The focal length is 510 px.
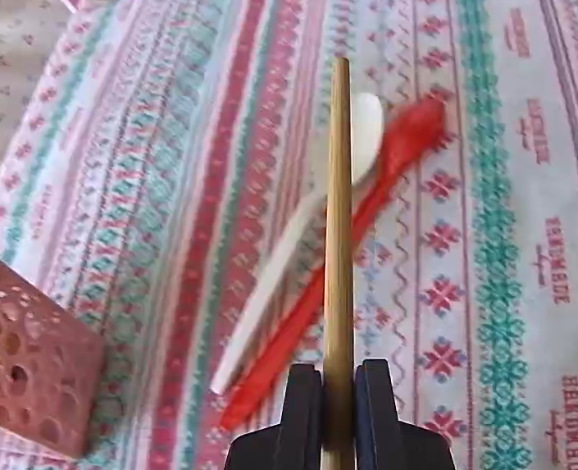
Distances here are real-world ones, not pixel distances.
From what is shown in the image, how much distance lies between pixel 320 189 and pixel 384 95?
0.223 feet

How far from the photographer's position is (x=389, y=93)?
32.2cm

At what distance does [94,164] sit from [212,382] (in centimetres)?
19.4

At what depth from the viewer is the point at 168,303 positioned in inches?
12.09

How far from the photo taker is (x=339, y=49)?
0.36 meters

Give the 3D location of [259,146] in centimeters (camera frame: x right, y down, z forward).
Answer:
(-1.7, -5.0, 34.0)

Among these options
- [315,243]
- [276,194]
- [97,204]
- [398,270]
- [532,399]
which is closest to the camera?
[532,399]

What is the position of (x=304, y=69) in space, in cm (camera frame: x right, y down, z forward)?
(0.9, -10.1, 36.1)

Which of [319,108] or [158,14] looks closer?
[319,108]

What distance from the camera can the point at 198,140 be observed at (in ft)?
1.19

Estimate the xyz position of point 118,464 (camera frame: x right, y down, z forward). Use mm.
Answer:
(-83, 109, 267)

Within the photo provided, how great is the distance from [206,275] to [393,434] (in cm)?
22.1

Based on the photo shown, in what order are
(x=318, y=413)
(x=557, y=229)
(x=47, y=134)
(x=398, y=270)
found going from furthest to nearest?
(x=47, y=134) → (x=398, y=270) → (x=557, y=229) → (x=318, y=413)

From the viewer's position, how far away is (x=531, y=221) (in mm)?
247

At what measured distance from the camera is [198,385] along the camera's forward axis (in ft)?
0.90

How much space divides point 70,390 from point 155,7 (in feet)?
1.09

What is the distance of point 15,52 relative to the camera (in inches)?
27.66

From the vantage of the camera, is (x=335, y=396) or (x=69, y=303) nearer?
(x=335, y=396)

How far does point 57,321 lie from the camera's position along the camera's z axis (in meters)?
0.28

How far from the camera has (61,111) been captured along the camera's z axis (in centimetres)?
44.9

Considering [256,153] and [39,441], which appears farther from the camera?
[256,153]

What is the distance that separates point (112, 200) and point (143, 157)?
3.3 centimetres

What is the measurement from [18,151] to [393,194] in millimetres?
317
